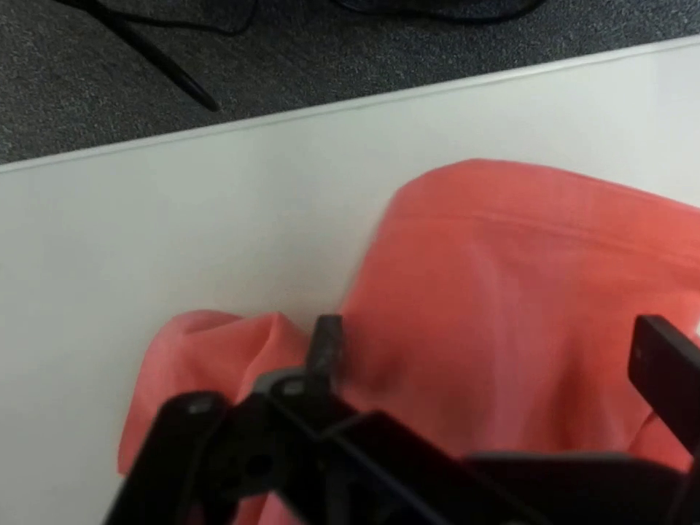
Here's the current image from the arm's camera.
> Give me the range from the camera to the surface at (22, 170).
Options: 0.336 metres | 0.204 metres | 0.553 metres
0.204 metres
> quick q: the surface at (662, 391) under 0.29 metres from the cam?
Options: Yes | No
Yes
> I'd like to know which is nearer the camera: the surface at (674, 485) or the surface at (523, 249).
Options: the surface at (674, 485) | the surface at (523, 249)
the surface at (674, 485)
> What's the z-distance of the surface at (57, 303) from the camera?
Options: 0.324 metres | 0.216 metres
0.216 metres
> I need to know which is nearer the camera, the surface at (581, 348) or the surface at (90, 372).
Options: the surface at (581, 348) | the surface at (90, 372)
the surface at (581, 348)
